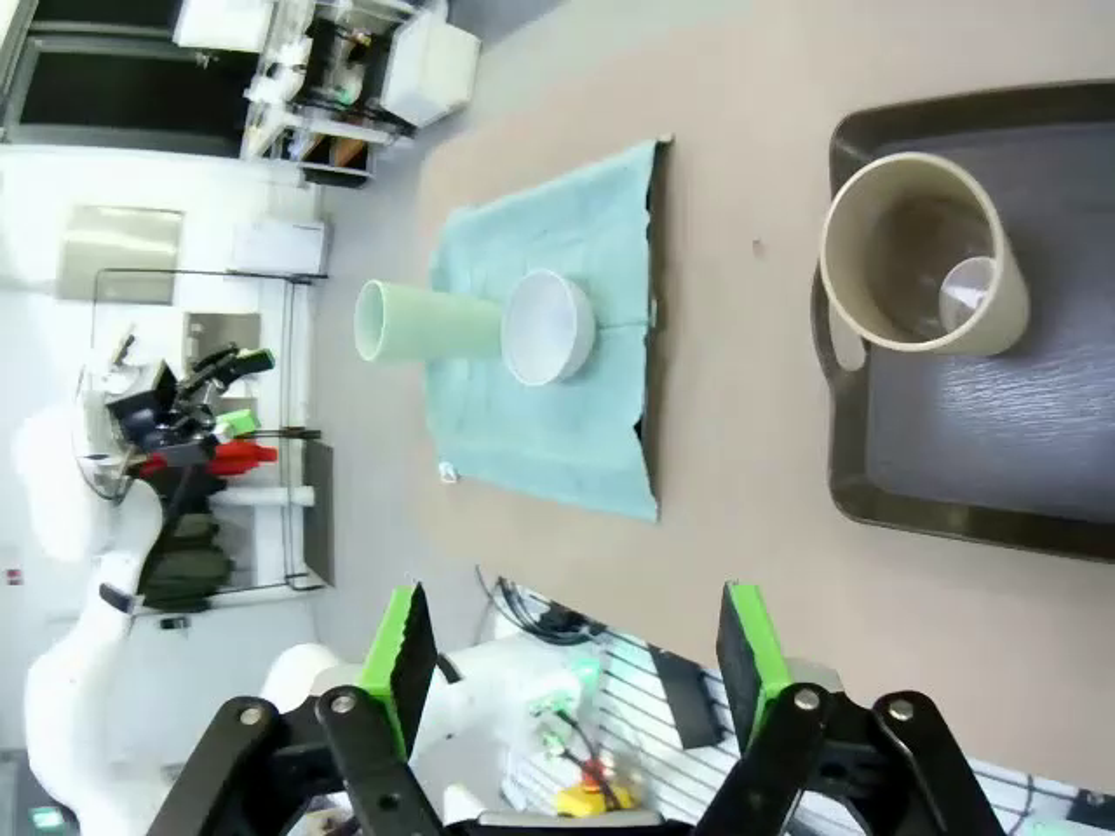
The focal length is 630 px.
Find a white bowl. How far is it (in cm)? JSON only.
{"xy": [547, 331], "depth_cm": 65.0}
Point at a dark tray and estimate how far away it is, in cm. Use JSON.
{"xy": [969, 448], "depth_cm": 35.0}
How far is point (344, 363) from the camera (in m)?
3.540
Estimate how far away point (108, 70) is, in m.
2.892
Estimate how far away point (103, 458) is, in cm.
54.7
